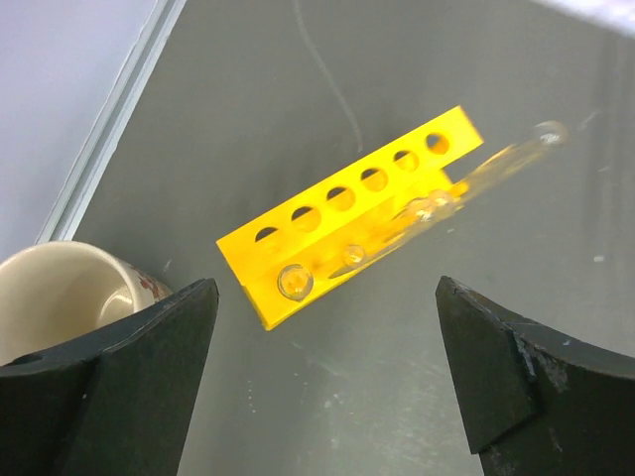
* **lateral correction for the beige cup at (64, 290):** Left
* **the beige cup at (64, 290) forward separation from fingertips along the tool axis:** 0.07 meters
